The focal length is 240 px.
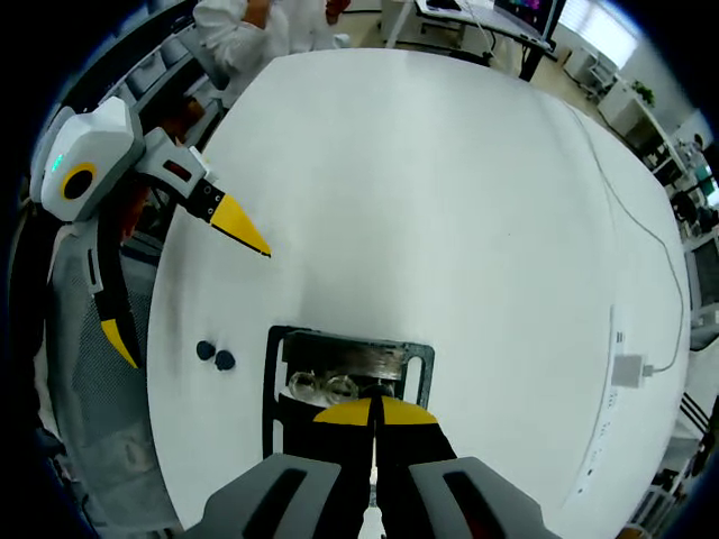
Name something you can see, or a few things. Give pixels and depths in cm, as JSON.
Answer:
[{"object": "vials", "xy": [326, 387], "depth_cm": 13.2}]

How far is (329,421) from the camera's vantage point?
0.268 ft

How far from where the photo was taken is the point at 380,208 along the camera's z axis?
19.9 cm

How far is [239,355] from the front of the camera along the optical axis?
0.175 metres

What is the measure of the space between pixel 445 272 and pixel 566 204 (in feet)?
0.639

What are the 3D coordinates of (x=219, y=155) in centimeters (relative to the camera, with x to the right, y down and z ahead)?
(-18.7, -16.1, 22.0)

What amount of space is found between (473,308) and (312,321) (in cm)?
12.9

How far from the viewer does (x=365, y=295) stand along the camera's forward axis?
18.4 centimetres

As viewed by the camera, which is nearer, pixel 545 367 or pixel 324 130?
pixel 545 367

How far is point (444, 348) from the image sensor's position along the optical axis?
17.6 cm

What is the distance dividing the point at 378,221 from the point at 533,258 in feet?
0.498

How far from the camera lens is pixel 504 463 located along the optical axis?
5.99 inches

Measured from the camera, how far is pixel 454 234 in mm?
193

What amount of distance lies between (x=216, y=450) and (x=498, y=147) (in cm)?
44.7

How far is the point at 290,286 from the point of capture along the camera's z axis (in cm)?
18.6

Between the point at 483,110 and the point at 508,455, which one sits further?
the point at 483,110

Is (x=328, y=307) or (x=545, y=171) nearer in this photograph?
(x=328, y=307)

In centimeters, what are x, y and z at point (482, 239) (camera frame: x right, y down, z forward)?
(9.9, -4.0, 19.2)
